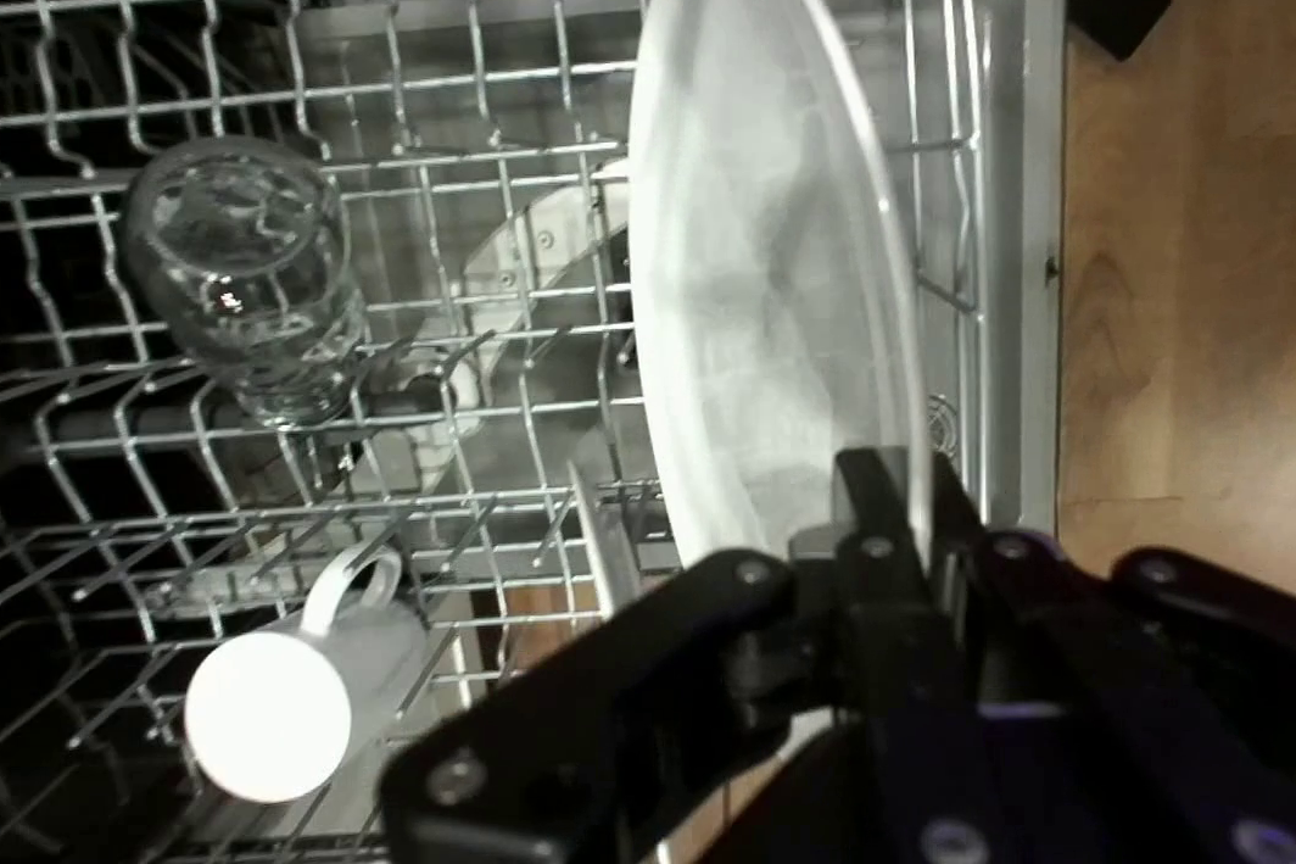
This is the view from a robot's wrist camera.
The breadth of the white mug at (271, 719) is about 7.6 centimetres.
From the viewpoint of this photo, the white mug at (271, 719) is 44.1 centimetres away.
